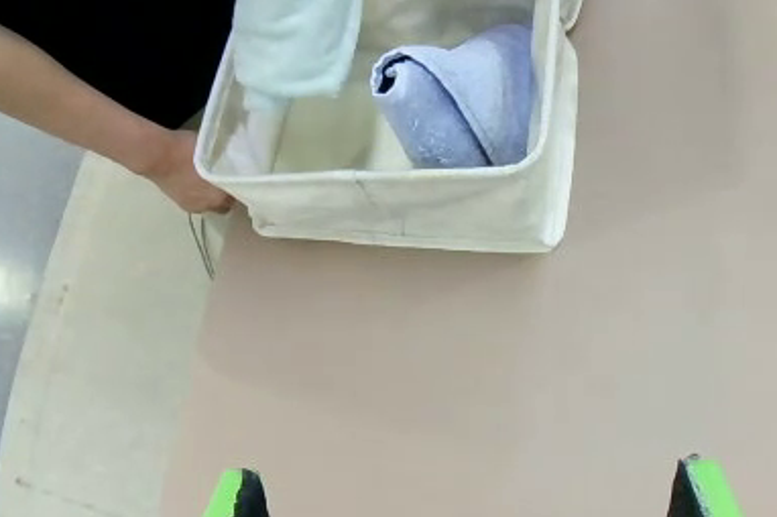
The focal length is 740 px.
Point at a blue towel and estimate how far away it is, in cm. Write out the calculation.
Location: (456, 104)
Opposite edges: (451, 50), (458, 166)
Size in the image = √((458 - 451)² + (166 - 50)²) = 116 px
True size ≈ 8.4 cm
Depth = focal length · true size / size in the image = 740 · 8.4 / 116 = 53.6 cm
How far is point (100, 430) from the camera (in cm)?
157.6
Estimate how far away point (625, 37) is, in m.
0.666
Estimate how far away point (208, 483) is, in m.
0.591
